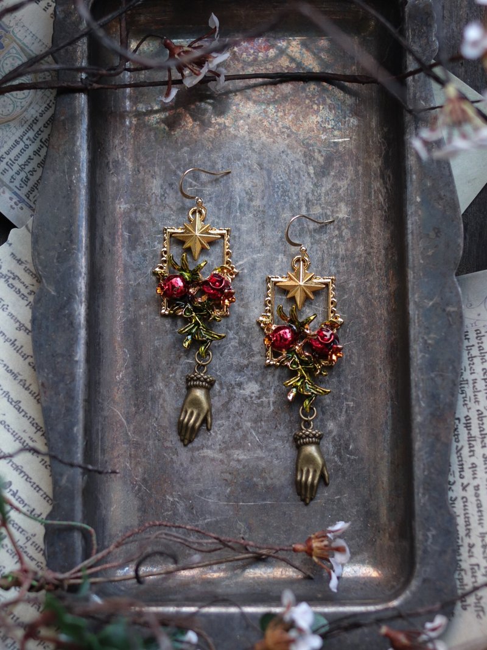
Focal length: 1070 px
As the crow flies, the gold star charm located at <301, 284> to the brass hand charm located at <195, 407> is 47 mm.
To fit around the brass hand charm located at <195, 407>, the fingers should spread 8 mm.
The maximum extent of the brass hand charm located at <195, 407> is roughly 21 mm.
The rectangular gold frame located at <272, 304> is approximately 20 mm in width.
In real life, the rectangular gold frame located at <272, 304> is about 31 mm long.
